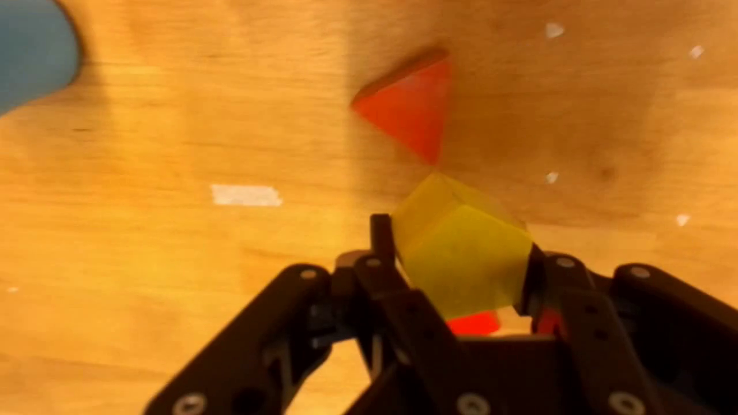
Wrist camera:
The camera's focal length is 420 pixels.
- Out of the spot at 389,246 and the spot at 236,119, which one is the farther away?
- The spot at 236,119.
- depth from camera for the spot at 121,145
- ~25.2 cm.
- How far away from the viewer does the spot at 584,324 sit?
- ~9.2 cm.
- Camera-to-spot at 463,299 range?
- ~13.8 cm.
